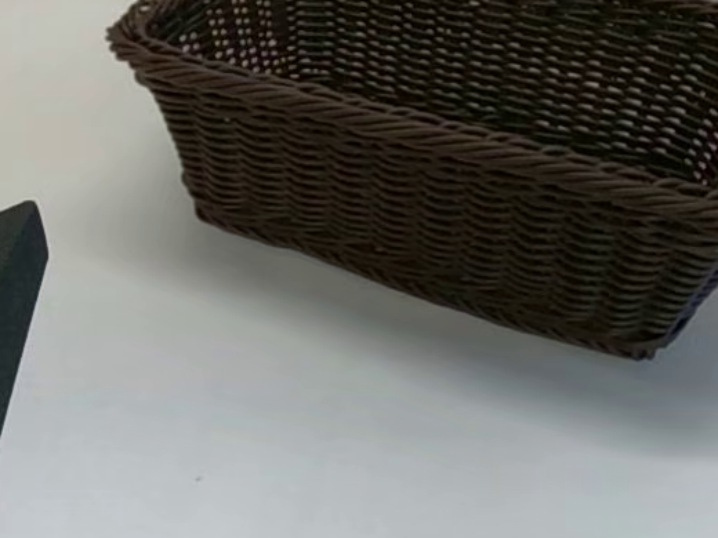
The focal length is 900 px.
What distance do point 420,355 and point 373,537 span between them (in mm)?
101

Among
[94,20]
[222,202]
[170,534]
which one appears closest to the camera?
[170,534]

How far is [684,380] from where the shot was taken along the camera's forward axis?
42.2 centimetres

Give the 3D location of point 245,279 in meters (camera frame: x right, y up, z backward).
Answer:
(-0.057, -0.005, -0.437)

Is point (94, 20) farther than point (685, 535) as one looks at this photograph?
Yes

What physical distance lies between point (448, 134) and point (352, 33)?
8.71 inches

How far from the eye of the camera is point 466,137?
354 mm

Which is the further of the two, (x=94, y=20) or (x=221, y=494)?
(x=94, y=20)

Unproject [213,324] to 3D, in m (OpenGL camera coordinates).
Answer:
(-0.068, -0.026, -0.410)

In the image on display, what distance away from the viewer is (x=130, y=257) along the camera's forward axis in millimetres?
439

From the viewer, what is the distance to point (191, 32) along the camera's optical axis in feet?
1.54

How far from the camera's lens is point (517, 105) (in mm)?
541

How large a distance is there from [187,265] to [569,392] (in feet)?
0.62

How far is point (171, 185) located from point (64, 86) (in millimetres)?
137

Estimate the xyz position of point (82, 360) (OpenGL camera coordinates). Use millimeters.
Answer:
(-122, -40, -382)

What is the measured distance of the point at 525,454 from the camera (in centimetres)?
37.4

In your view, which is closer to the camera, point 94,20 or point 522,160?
point 522,160

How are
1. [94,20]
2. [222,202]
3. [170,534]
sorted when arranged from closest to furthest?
[170,534]
[222,202]
[94,20]

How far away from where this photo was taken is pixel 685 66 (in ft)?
1.65

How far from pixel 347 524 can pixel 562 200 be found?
14.9 centimetres

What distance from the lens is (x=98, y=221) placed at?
1.504ft

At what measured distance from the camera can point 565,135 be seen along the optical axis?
53.9 centimetres

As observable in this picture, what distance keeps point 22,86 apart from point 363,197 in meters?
0.28
